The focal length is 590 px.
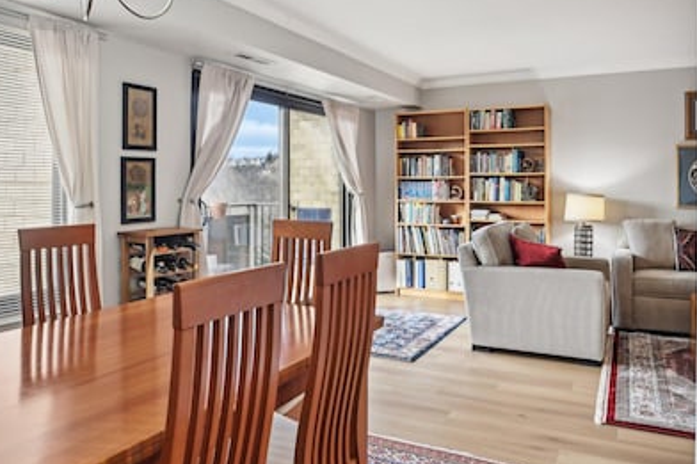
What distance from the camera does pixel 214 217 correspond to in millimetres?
4675

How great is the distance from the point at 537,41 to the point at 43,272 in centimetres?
432

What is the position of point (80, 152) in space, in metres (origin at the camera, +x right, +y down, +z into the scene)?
(-1.56, -0.47, 3.39)

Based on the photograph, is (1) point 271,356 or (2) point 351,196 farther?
(2) point 351,196

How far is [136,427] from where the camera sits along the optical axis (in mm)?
1238

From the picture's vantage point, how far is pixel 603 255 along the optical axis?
609 centimetres

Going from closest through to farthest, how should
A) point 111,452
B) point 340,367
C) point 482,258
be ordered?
point 111,452 → point 340,367 → point 482,258

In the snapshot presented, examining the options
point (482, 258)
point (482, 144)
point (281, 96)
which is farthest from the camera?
point (482, 144)

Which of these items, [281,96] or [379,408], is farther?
[281,96]

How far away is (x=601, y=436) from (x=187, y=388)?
8.47 feet

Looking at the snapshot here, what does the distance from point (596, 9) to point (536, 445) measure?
3.02 m

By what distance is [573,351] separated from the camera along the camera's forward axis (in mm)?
4147

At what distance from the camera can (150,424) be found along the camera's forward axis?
4.12 ft

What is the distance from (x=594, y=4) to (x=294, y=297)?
9.92 feet

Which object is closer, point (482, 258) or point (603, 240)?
point (482, 258)

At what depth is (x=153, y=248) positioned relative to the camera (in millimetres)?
3695

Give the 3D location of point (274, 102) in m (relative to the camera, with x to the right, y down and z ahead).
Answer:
(-0.69, -1.22, 5.42)

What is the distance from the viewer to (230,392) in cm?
118

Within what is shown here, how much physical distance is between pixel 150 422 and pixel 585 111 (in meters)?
5.93

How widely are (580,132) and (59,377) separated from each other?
19.1 feet

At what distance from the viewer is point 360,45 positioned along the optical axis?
5.11 metres

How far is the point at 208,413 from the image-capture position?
3.75ft

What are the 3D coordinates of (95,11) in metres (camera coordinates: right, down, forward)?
(-1.38, -1.20, 3.12)
